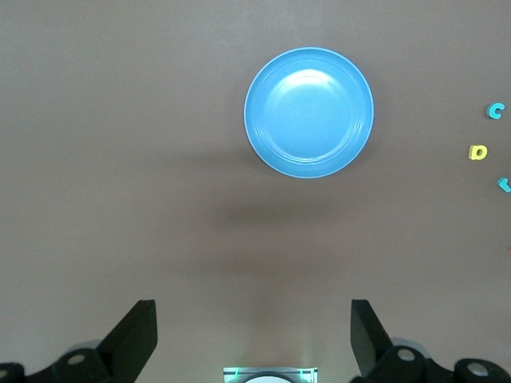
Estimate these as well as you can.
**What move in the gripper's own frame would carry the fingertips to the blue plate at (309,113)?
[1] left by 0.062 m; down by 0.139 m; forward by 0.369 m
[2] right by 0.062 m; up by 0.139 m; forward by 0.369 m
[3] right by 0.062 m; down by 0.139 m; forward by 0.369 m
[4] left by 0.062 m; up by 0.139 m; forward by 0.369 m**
2

